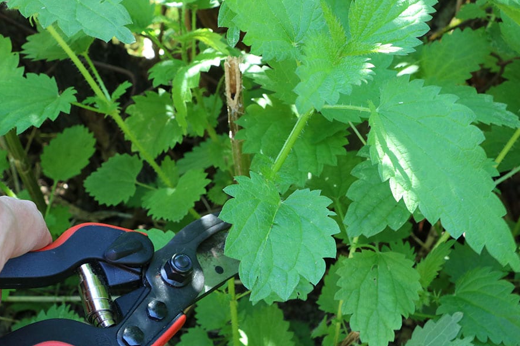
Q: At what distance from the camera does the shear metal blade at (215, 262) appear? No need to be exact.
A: 0.46 m.
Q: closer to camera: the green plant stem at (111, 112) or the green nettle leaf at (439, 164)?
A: The green nettle leaf.
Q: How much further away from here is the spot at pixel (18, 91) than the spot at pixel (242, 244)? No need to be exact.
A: 0.11 m.
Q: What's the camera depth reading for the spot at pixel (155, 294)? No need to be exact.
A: 0.45 m.
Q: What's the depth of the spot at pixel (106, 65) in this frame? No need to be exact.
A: 0.70 m.
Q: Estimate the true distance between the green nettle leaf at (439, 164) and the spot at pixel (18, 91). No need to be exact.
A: 0.25 m.
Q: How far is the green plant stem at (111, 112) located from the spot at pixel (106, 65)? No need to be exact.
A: 0.17 m.
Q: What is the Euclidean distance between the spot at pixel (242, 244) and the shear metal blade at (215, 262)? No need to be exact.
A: 0.05 m.
